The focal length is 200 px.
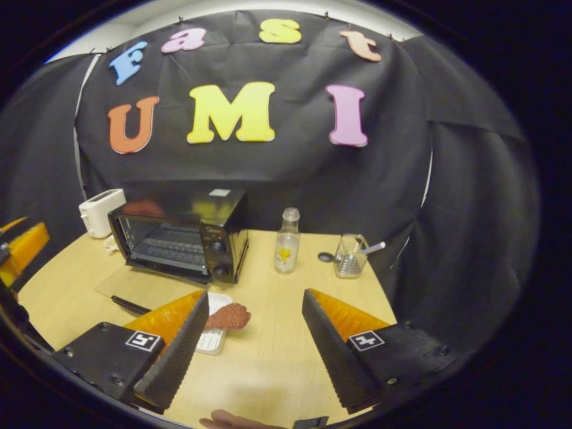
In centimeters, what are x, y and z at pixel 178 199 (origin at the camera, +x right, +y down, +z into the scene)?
(-30.5, -5.2, 48.4)

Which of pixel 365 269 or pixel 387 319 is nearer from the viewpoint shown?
pixel 387 319

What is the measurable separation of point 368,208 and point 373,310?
1.760 feet

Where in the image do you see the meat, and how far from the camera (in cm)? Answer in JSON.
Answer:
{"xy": [227, 317], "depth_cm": 26.6}

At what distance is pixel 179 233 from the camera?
1.848ft

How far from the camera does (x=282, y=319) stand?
36.1 cm

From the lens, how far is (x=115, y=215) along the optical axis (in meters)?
0.359

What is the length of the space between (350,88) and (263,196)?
662mm

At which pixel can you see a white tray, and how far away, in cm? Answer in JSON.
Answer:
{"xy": [213, 339], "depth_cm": 25.9}

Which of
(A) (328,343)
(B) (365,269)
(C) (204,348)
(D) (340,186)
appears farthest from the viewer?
(D) (340,186)

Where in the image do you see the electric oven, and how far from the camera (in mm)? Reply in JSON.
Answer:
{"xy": [183, 238], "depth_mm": 544}

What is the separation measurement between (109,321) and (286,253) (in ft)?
1.664

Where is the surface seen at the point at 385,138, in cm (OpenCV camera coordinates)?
(44.9, -36.7, 68.7)

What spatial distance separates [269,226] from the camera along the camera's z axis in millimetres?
818

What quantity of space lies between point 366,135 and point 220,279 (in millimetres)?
791

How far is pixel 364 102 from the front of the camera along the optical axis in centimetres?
62.1

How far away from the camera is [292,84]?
1.946 ft

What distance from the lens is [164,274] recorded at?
0.405 m

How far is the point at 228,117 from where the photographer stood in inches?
25.06

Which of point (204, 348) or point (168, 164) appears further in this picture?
point (168, 164)
